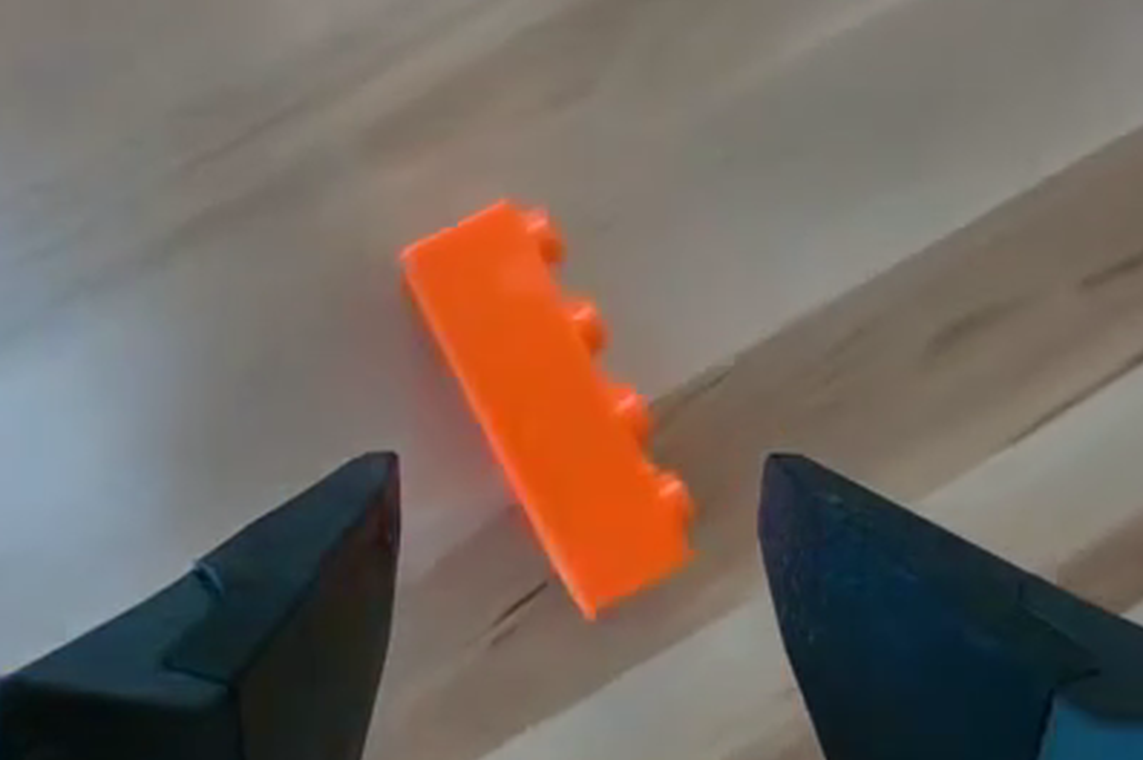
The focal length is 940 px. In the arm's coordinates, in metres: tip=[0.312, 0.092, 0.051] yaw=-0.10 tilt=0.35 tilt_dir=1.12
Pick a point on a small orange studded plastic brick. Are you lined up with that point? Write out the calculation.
Small orange studded plastic brick: at (548, 401)
Going straight down, the gripper lands at: (548, 459)
Offset right in the image ≈ 0.000 m
Offset up in the image ≈ 0.009 m
Image right, in the arm's axes = (cos(yaw), sin(yaw)) = (cos(-0.10), sin(-0.10)) = (0.995, -0.100)
Image up, in the arm's axes = (-sin(yaw), cos(yaw)) = (0.100, 0.995)
Move = offset right × image right + offset up × image up = 0.000 × (0.995, -0.100) + 0.009 × (0.100, 0.995) = (0.001, 0.009) m
Goal = tip + move = (0.312, 0.092) + (0.001, 0.009) = (0.313, 0.101) m
Distance to move = √(0.001² + 0.009²) = 0.009 m
Lined up (within 0.02 m)? 0.009 < 0.02, so yes
